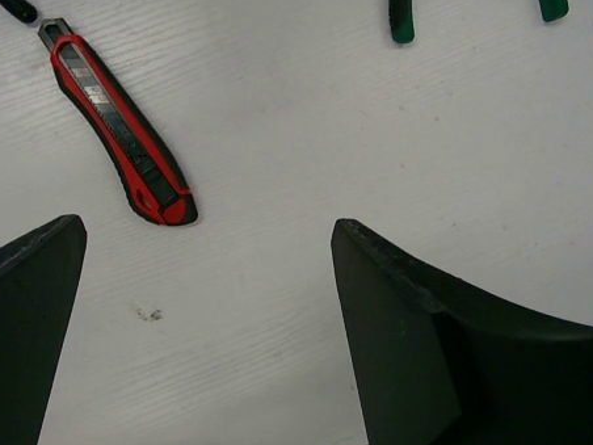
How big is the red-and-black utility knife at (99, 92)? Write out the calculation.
Actual span ≈ 15.5 cm
Edges: (55, 18), (178, 225)
Span in pixels = √((178 - 55)² + (225 - 18)²) = 241 px
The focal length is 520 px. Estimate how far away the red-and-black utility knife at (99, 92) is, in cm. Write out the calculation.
Depth = focal length × actual span / span in pixels = 520 × 15.5 / 241 = 33.4 cm
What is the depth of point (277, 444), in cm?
34.5
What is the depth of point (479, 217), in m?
0.35
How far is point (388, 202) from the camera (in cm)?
34.6
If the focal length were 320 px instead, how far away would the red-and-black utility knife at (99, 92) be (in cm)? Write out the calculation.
Depth = focal length × actual span / span in pixels = 320 × 15.5 / 241 = 20.6 cm
